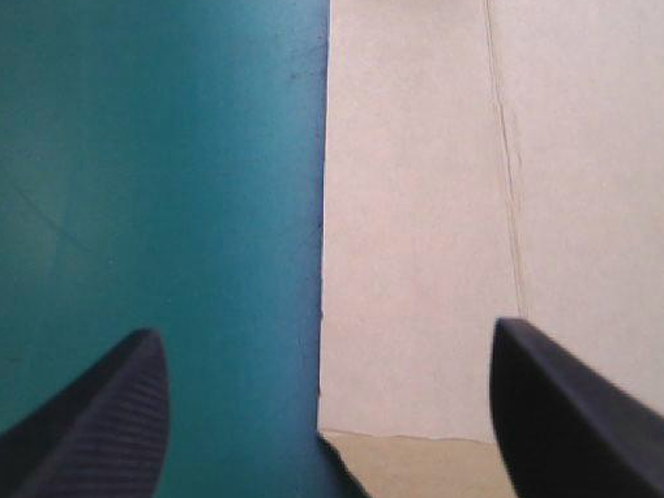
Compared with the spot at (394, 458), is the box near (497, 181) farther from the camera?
Yes
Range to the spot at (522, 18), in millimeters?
387
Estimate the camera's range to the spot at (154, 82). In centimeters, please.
37.3
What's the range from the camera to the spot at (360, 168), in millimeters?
348
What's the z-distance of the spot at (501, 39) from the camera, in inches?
15.0
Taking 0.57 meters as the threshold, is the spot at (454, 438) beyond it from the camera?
No
